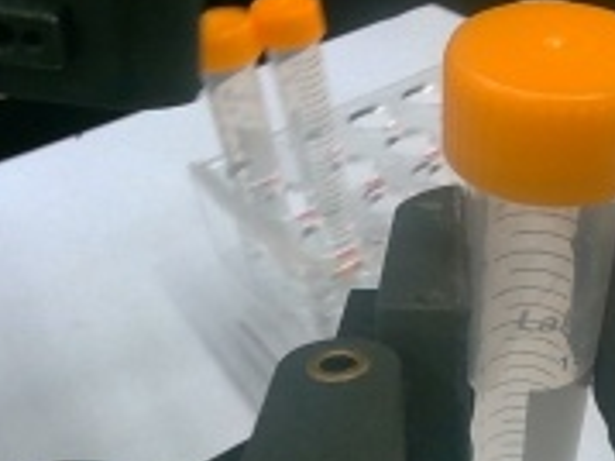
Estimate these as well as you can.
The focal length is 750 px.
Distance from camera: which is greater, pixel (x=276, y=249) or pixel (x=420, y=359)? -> Pixel (x=276, y=249)
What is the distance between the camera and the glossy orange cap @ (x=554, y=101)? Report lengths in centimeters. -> About 6 cm
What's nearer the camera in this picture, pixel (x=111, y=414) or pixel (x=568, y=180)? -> Pixel (x=568, y=180)
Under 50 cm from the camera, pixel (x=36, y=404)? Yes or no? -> Yes
